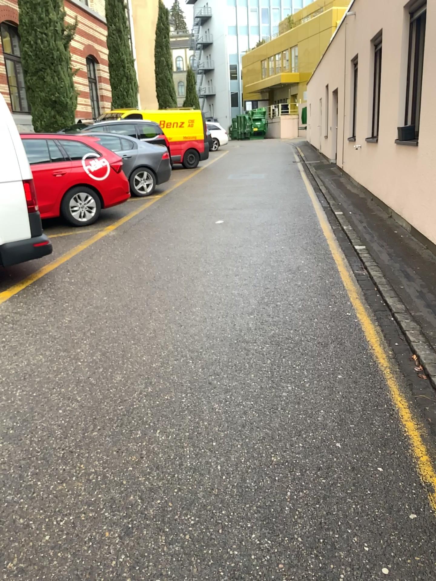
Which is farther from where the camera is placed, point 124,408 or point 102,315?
point 102,315

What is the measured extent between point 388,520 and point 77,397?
1.81 meters

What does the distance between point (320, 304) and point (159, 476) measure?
241 centimetres

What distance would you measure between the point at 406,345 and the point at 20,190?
3.72 metres

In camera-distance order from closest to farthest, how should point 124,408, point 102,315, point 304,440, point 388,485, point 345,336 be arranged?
point 388,485 < point 304,440 < point 124,408 < point 345,336 < point 102,315

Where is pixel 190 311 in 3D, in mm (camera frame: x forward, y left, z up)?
(4086, 222, -227)

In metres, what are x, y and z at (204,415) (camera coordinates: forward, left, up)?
(2.67, 0.07, -0.73)

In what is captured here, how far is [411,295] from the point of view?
13.3 feet

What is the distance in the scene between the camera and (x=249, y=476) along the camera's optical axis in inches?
86.6

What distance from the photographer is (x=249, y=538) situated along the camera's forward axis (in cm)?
187

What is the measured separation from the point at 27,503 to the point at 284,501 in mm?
1099

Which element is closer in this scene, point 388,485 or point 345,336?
point 388,485

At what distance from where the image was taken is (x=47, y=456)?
2.37 meters

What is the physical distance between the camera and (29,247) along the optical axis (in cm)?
482

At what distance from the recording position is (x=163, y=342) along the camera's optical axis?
354cm

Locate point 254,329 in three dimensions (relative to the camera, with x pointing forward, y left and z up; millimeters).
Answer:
(3740, -289, -348)

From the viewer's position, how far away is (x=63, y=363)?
3293 mm

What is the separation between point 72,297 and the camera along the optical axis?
14.7 feet

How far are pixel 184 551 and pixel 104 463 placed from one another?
0.66m

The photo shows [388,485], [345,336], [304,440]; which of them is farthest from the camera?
[345,336]

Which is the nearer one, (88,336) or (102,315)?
(88,336)

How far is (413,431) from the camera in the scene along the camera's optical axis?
2.48m

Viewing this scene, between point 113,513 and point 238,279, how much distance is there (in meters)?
3.02
